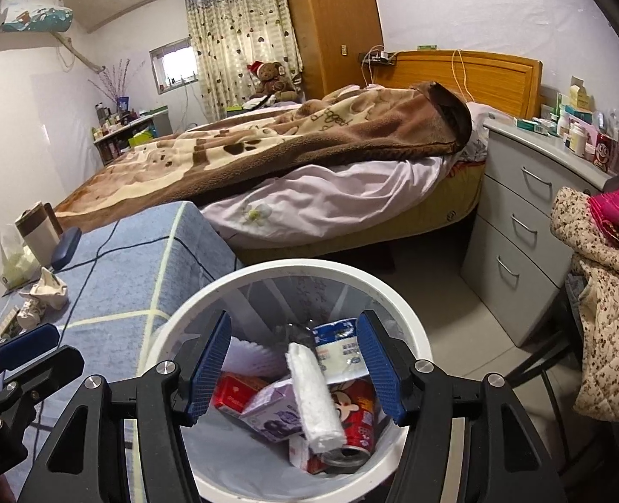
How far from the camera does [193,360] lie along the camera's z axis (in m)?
0.075

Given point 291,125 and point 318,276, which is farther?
point 291,125

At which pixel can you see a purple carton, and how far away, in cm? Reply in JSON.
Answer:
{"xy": [274, 415], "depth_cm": 20.9}

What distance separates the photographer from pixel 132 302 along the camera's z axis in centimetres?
25.5

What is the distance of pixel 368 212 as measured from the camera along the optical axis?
0.578 metres

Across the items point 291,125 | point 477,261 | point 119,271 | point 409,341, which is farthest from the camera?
point 291,125

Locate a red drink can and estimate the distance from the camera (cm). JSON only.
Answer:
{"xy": [359, 412], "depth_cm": 20.1}

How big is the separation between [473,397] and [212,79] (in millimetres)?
2784

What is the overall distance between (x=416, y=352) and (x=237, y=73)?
2725 mm

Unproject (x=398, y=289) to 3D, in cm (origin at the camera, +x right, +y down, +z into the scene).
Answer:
(30.7, 13.1, 86.7)

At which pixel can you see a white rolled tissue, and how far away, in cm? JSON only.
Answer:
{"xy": [317, 399], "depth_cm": 18.5}

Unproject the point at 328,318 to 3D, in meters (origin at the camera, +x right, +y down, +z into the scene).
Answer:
(0.023, 0.077, 0.296)

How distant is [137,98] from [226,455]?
3.008 meters

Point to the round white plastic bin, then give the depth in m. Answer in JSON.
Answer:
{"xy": [407, 322], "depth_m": 0.197}

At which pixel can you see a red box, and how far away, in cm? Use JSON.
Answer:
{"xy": [234, 394], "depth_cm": 23.8}

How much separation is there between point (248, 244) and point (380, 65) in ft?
5.697

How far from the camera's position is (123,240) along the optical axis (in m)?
0.376

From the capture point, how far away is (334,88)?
170.3cm

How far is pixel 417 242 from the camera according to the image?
40.88 inches

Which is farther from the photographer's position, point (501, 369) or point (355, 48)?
point (355, 48)

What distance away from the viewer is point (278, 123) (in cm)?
102.7

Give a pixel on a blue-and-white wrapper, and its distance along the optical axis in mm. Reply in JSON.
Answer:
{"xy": [337, 347], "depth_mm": 233}

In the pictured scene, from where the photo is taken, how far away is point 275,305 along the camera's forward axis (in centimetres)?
29.5
